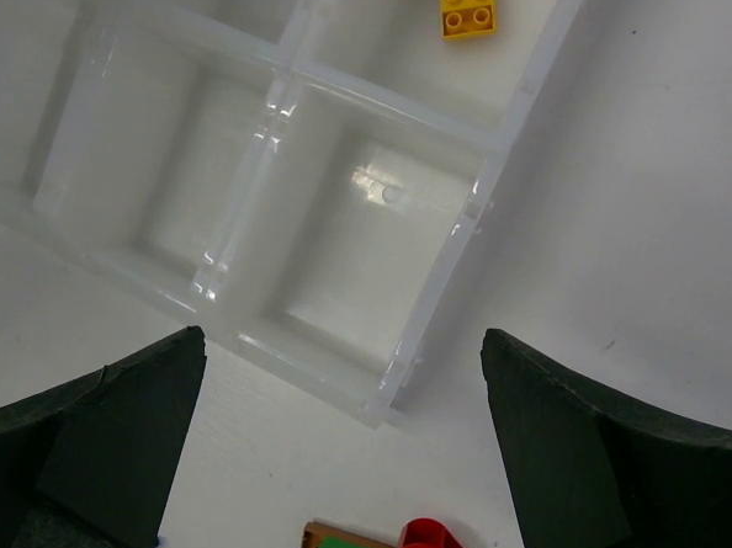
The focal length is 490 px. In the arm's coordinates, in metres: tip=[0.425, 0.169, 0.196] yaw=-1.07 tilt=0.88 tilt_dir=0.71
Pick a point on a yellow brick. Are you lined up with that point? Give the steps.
Yellow brick: at (467, 11)
Going straight down, the gripper lands at: (417, 299)
Offset right in the image ≈ 0.032 m
Offset up in the image ≈ 0.175 m
Image right, in the arm's axes = (cos(yaw), sin(yaw)) = (cos(-1.07), sin(-1.07)) = (0.480, -0.877)
Image up, in the arm's axes = (-sin(yaw), cos(yaw)) = (0.877, 0.480)
Move = offset right × image right + offset up × image up = 0.032 × (0.480, -0.877) + 0.175 × (0.877, 0.480) = (0.169, 0.056) m
Goal = tip + move = (0.425, 0.169) + (0.169, 0.056) = (0.594, 0.225) m
Length of the move = √(0.169² + 0.056²) = 0.178 m
Lined up (within 0.02 m)? 0.178 ≥ 0.02, so no
